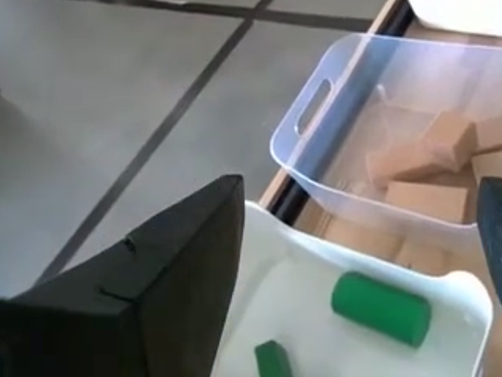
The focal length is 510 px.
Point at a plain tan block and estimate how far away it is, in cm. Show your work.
Position in the image: (438, 202)
Edge pixels: (387, 195), (464, 206)
Size in the image = √((464 - 387)² + (206 - 195)²) = 78 px
Physical size ≈ 5.9 cm
Depth = focal length × physical size / size in the image = 510 × 5.9 / 78 = 38.6 cm
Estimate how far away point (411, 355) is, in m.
0.333
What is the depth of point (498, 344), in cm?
32.2
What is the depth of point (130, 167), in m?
1.984
